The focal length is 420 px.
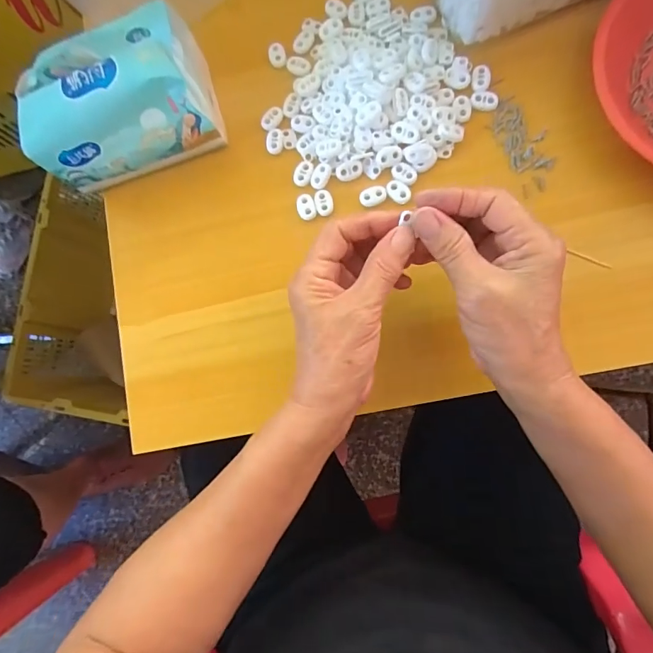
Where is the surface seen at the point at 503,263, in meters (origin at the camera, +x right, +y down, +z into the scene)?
(0.103, -0.037, 0.244)

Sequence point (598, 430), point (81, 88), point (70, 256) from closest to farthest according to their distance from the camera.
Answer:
point (598, 430), point (81, 88), point (70, 256)

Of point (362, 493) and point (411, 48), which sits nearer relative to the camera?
point (411, 48)

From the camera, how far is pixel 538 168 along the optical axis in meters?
0.335

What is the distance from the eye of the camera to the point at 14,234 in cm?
94.5

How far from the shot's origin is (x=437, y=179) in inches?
14.30

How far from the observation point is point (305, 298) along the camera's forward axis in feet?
0.851

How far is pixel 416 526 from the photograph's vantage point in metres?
0.412

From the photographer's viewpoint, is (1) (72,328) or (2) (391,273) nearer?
(2) (391,273)

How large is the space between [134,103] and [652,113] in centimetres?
40.3

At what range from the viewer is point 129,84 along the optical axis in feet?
0.991

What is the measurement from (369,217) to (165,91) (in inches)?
7.53

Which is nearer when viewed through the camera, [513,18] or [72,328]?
[513,18]

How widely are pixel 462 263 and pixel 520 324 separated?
4.8 cm

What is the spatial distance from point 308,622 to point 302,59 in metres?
0.458

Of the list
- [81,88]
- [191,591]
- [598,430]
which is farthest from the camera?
[81,88]

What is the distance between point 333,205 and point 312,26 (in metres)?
0.170

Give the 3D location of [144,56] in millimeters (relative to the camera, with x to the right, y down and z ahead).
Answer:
(-132, -196, 303)

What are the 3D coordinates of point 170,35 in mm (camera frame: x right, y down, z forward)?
(-118, -220, 315)

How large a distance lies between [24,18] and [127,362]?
0.551 m

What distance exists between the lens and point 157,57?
11.97 inches

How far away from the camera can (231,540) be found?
0.268m

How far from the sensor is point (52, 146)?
0.324 meters
